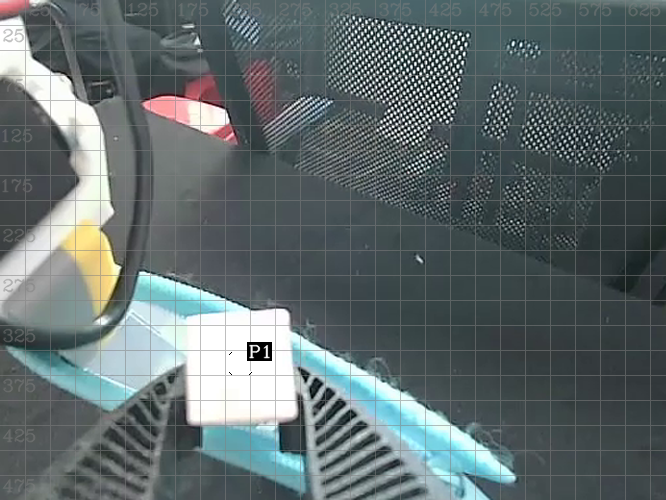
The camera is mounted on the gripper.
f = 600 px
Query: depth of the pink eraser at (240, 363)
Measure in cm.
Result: roughly 11.6 centimetres
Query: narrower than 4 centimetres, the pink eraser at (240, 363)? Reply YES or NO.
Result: YES
